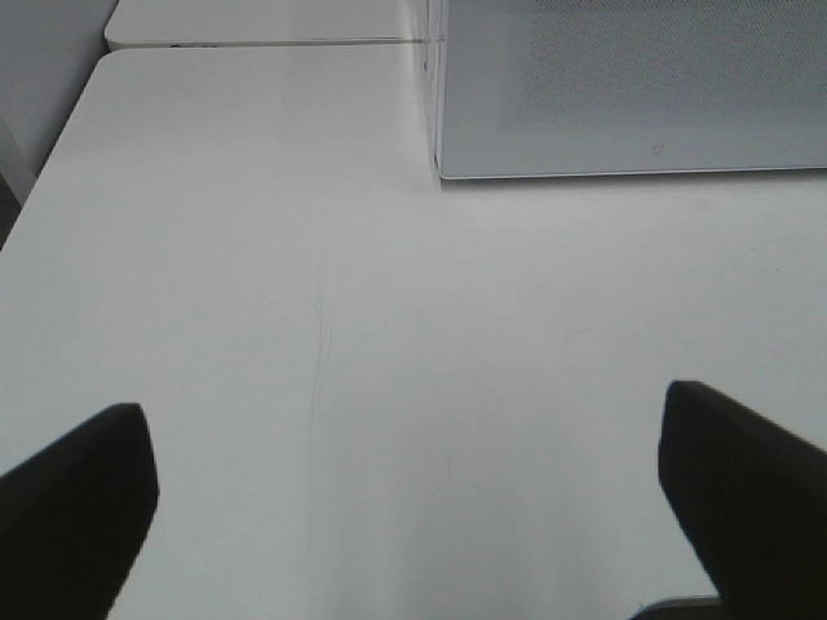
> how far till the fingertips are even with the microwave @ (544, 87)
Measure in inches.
roughly 16.2 inches
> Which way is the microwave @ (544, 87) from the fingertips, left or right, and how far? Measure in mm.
109 millimetres to the right
